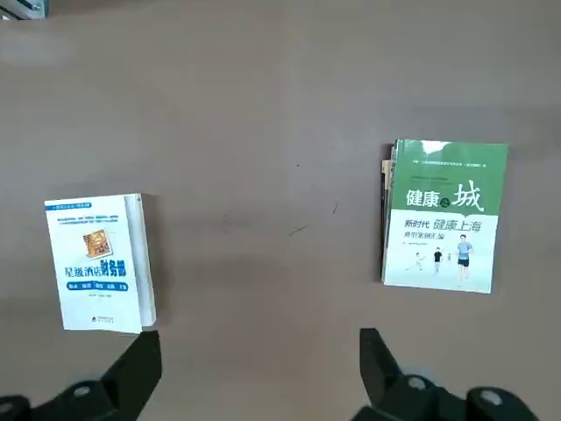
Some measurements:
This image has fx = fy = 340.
The span of the green-and-white book from edge to edge is 18 centimetres.
